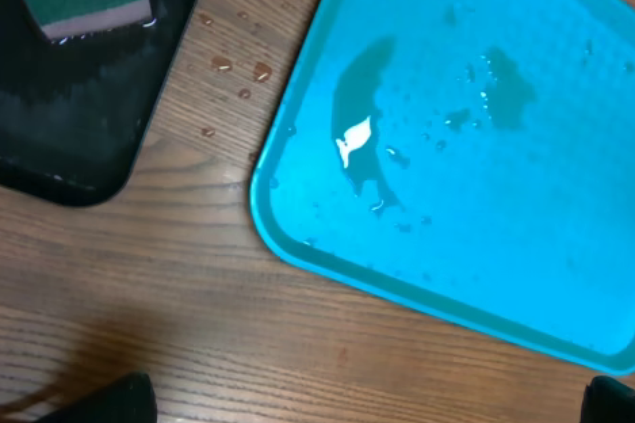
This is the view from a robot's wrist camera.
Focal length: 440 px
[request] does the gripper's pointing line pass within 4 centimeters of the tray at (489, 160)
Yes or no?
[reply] no
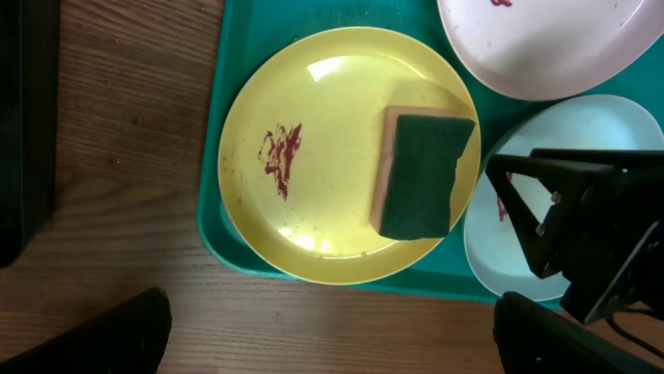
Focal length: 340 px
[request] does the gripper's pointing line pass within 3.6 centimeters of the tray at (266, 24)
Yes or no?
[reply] no
